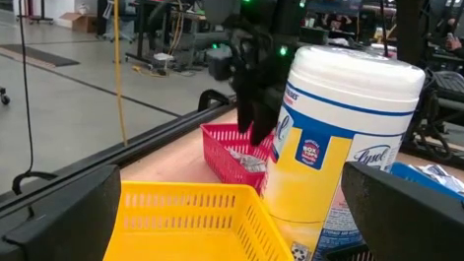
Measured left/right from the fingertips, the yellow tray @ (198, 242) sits 12 millimeters to the left.
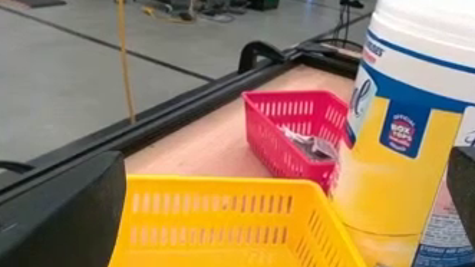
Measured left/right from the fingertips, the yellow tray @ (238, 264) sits 12 millimeters to the left.
